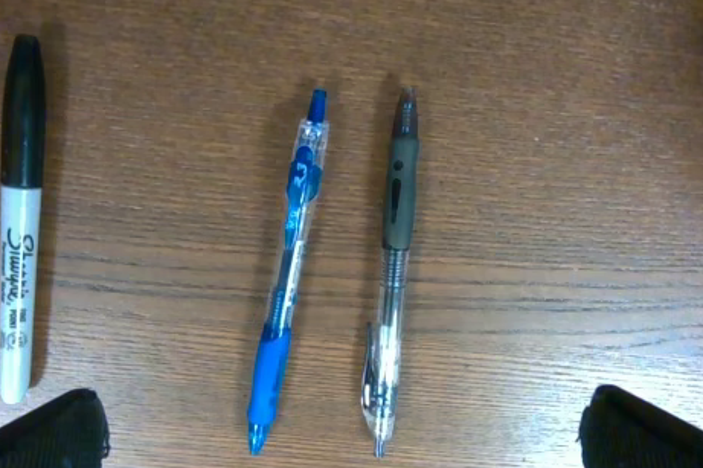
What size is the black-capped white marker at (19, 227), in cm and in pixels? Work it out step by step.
Real size ≈ 13.6 cm
Edge pixels: (13, 403), (27, 36)
Apparent size = √((27 − 13)² + (403 − 36)²) = 367 px
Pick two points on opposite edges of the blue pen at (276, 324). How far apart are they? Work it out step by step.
Real size ≈ 14.3 cm
Edge pixels: (252, 453), (321, 91)
Apparent size = √((321 − 252)² + (453 − 91)²) = 369 px
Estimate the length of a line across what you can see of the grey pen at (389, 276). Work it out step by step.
Real size ≈ 14.8 cm
Edge pixels: (373, 453), (408, 87)
Apparent size = √((408 − 373)² + (453 − 87)²) = 368 px
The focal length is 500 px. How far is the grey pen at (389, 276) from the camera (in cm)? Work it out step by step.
Distance from the camera = focal length × real size / apparent size = 500 × 14.8 / 368 = 20.1 cm
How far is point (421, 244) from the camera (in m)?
0.191
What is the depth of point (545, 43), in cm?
17.7
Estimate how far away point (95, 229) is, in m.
0.185
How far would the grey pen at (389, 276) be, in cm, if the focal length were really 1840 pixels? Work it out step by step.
Distance from the camera = focal length × real size / apparent size = 1840 × 14.8 / 368 = 74.0 cm
